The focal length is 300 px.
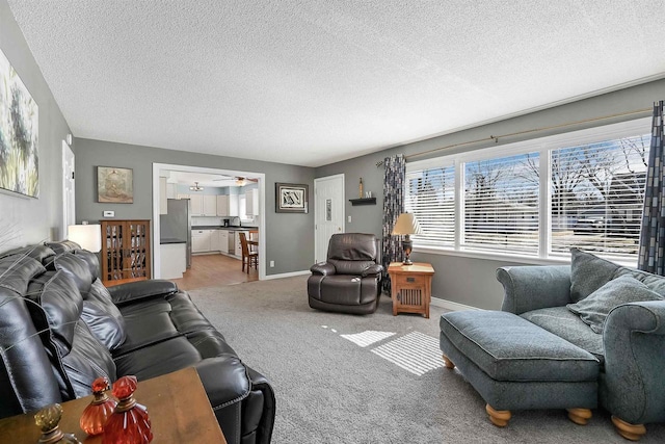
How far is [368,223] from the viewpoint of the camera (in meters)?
5.31

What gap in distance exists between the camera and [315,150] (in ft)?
16.3

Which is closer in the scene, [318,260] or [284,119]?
[284,119]

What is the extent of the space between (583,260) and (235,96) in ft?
10.9

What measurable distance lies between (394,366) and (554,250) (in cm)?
216

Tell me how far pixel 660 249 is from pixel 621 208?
18.3 inches

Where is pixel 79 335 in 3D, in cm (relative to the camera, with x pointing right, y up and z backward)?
(-107, -48, -127)

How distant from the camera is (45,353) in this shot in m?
0.88

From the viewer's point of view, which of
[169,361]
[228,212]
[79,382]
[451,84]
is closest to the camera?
[79,382]

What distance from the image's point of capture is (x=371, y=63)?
7.34ft

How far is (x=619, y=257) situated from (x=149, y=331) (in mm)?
3852

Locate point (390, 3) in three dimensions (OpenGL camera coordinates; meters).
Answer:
(0.31, 1.19, -1.63)

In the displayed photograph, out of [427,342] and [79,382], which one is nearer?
[79,382]

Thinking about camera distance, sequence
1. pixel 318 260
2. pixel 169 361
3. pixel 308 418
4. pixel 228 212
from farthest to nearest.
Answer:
pixel 228 212 > pixel 318 260 > pixel 308 418 > pixel 169 361

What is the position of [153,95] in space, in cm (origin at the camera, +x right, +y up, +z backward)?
(-166, 118, -278)

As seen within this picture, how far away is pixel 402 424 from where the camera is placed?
1.73m

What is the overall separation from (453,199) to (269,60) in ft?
9.52

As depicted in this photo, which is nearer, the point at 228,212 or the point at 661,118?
the point at 661,118

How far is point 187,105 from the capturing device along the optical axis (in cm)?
303

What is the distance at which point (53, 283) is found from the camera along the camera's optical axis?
1.24 meters

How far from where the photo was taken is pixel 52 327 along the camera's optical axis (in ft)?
3.06

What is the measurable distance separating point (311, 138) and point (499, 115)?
2355 millimetres

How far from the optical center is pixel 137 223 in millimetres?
4488
